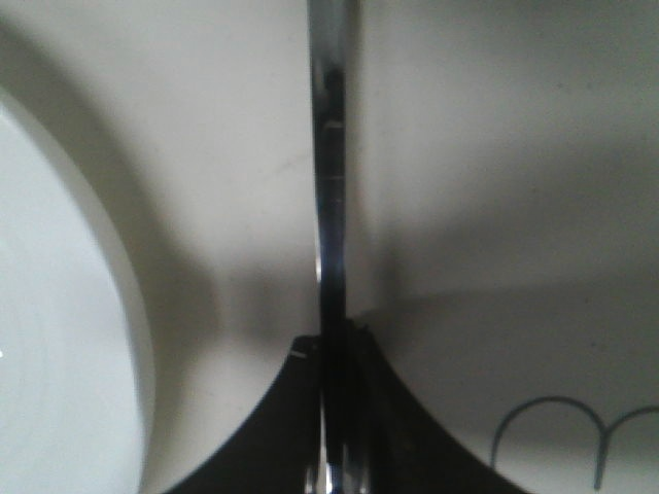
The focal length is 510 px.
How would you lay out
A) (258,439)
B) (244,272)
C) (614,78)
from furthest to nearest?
(244,272) → (614,78) → (258,439)

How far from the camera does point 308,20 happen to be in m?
0.108

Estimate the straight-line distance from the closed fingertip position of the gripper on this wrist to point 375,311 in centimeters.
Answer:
1.8

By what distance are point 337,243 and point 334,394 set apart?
0.123 ft

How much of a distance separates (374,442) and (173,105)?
0.296 ft

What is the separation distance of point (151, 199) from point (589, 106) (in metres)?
0.102

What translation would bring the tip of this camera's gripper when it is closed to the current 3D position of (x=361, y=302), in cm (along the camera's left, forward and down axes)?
(-0.6, 0.8, -1.5)

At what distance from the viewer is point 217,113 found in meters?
0.122

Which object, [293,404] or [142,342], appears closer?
[293,404]

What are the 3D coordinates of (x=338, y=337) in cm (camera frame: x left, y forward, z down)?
(-0.3, 12.2, 2.5)

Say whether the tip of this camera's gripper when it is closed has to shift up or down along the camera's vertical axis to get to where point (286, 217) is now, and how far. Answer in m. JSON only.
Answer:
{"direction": "up", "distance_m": 0.036}

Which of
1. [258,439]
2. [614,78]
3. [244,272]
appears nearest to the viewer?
[258,439]

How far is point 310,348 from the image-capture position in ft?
0.344

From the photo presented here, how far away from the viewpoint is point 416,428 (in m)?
0.076

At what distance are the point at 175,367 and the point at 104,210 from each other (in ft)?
0.150

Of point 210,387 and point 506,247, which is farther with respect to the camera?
point 210,387

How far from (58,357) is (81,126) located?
0.212 feet

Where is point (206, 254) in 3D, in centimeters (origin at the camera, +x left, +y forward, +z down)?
(3.0, 12.9, 0.5)

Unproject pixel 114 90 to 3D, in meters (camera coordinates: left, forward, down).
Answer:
(0.051, 0.124, -0.035)

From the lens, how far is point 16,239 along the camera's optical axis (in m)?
0.136

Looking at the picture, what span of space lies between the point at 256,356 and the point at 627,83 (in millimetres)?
105

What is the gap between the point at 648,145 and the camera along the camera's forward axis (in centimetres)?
10.6

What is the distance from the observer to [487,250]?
0.381 ft

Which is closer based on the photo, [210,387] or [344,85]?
[344,85]

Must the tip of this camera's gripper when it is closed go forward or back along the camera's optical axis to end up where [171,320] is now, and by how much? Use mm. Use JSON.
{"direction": "forward", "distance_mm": 18}

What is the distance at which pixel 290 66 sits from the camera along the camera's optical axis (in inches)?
4.58

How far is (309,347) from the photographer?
0.105m
